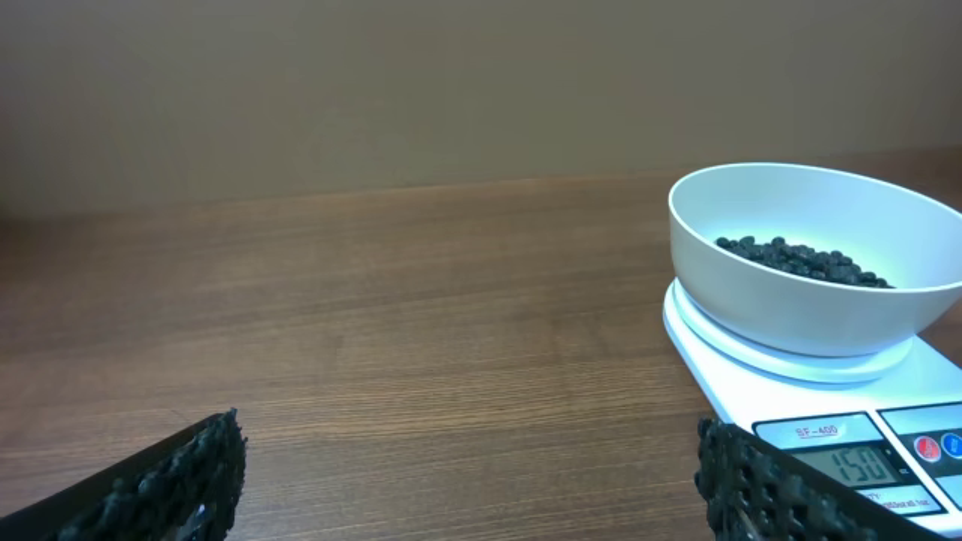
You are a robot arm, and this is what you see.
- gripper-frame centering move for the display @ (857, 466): right 19.1 cm and down 12.5 cm
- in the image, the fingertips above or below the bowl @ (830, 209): below
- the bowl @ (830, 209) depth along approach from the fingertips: 26.3 cm
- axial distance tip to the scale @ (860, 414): 13.6 cm
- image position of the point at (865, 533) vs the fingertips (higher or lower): lower
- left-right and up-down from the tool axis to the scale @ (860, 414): right 20.9 cm and down 11.6 cm
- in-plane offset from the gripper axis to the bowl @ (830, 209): right 25.0 cm and down 4.1 cm
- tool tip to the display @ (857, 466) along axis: 10.7 cm
